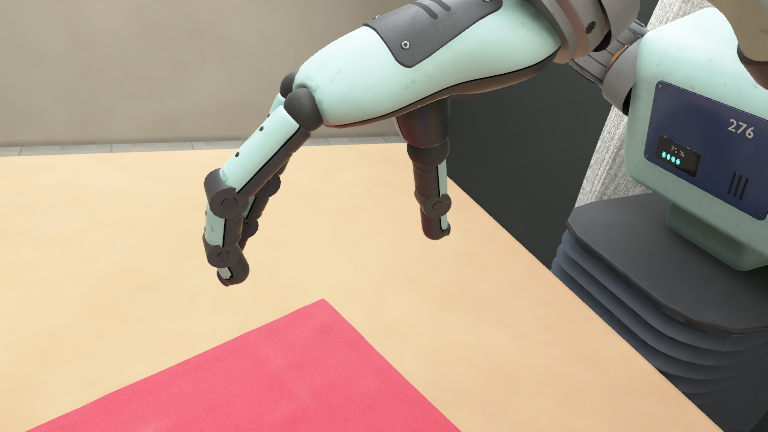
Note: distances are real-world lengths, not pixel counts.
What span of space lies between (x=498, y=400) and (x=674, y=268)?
1.518 feet

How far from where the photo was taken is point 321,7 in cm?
239.1

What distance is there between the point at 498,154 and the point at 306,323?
73.53 inches

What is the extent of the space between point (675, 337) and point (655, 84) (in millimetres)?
347

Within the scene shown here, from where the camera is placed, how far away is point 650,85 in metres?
0.678

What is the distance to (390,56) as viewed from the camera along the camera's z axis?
0.507 ft

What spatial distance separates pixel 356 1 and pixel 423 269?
7.330 feet

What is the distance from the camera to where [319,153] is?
75.5cm

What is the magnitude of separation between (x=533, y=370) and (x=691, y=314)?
1.068ft

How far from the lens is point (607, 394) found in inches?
16.63

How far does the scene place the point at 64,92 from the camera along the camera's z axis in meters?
2.136

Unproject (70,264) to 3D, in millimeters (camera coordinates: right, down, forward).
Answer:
(-299, 46, 459)

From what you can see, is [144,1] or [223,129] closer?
[144,1]

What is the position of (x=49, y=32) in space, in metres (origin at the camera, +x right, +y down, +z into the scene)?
(-1.390, -0.763, 2.000)

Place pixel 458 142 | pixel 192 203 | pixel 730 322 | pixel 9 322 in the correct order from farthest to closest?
pixel 458 142, pixel 730 322, pixel 192 203, pixel 9 322

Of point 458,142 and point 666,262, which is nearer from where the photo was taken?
point 666,262

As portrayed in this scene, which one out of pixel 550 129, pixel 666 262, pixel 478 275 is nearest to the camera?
pixel 478 275

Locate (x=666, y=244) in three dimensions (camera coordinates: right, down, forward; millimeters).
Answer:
(450, 45, 766)

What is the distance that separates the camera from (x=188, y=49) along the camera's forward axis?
2.247m

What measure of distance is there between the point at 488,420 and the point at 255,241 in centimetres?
30.4

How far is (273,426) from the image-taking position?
34.7cm

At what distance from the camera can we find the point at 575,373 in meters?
0.438

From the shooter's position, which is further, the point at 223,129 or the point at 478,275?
the point at 223,129
